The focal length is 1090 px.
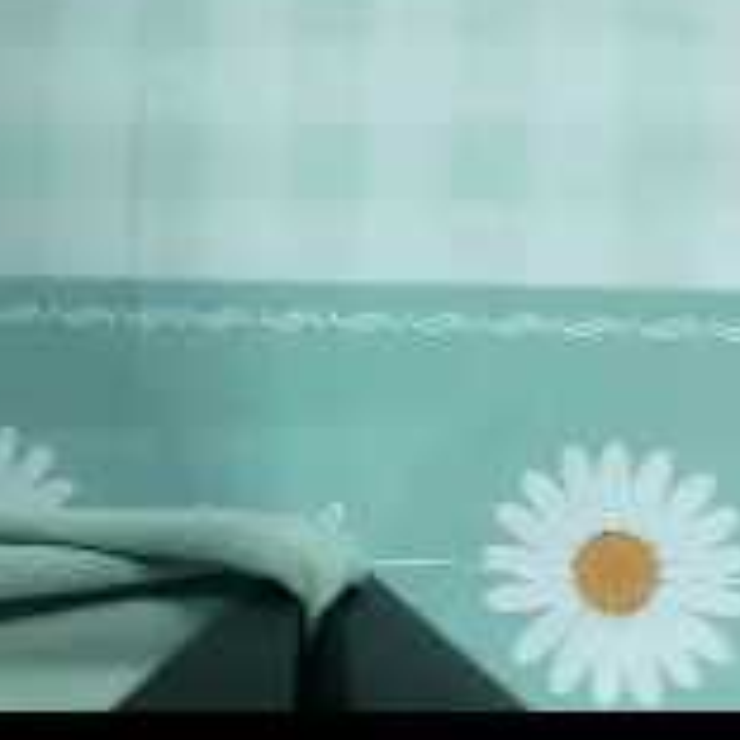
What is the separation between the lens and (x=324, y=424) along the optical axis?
53.9 centimetres

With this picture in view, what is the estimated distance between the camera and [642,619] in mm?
526

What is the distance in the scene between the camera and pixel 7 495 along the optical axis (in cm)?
54.3

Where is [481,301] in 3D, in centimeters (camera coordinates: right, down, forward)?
(5.4, -3.4, 53.8)

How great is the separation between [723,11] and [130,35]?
11.56 inches

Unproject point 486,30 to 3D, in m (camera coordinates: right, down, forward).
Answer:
(0.057, -0.168, 0.543)

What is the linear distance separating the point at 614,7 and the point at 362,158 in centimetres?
14.3

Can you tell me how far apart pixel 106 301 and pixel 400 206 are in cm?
15.6

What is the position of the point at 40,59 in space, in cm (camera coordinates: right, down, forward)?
(-17.1, -16.1, 55.5)

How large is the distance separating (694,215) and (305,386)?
205mm

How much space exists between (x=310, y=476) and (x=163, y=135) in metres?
0.189

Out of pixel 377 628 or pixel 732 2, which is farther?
pixel 732 2

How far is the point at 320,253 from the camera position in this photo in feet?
1.780

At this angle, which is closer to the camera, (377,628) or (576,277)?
(377,628)

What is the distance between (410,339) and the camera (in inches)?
21.20

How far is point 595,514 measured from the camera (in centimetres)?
52.9

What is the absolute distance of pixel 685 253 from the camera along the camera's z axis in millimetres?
534

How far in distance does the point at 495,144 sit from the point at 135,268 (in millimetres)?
191

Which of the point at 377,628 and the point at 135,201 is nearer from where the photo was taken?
the point at 377,628

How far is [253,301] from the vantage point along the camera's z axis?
54.3 cm

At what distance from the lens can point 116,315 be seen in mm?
546
